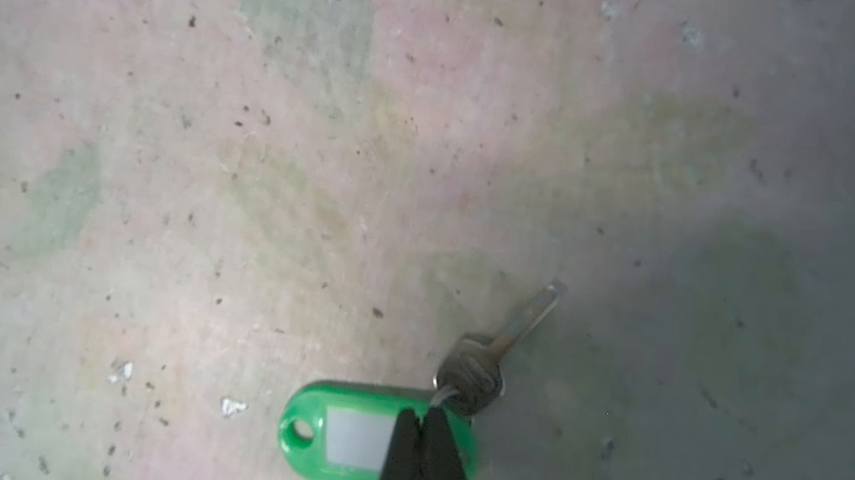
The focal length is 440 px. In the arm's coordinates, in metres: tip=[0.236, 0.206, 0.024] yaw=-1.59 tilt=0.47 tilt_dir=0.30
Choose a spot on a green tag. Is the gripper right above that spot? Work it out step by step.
Green tag: at (349, 436)
Going straight down, the gripper lands at: (420, 400)
Gap right in the picture: about -0.018 m
Gap up in the picture: about -0.007 m
Picture right, in the arm's axes = (cos(yaw), sin(yaw)) = (cos(-1.59), sin(-1.59)) = (-0.019, -1.000)
Picture up, in the arm's axes = (-sin(yaw), cos(yaw)) = (1.000, -0.019)
Move = gap right * picture right + gap up * picture up = -0.018 * (-0.019, -1.000) + (-0.007) * (1.000, -0.019) = (-0.007, 0.018) m
Target = tip + move = (0.236, 0.206) + (-0.007, 0.018) = (0.229, 0.224) m
Length of the move = sqrt((-0.007)^2 + 0.018^2) = 0.019 m
Lined up (within 0.02 m)? 0.019 < 0.02, so yes
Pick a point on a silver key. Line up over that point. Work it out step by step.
Silver key: at (484, 365)
Going straight down, the gripper lands at: (420, 400)
Gap right in the picture: about 0.015 m
Gap up in the picture: about 0.009 m
Picture right, in the arm's axes = (cos(yaw), sin(yaw)) = (cos(-1.59), sin(-1.59)) = (-0.019, -1.000)
Picture up, in the arm's axes = (-sin(yaw), cos(yaw)) = (1.000, -0.019)
Move = gap right * picture right + gap up * picture up = 0.015 * (-0.019, -1.000) + 0.009 * (1.000, -0.019) = (0.009, -0.015) m
Target = tip + move = (0.236, 0.206) + (0.009, -0.015) = (0.245, 0.191) m
Length of the move = sqrt(0.009^2 + (-0.015)^2) = 0.017 m
Lined up before moving (within 0.02 m)? 0.017 < 0.02, so yes
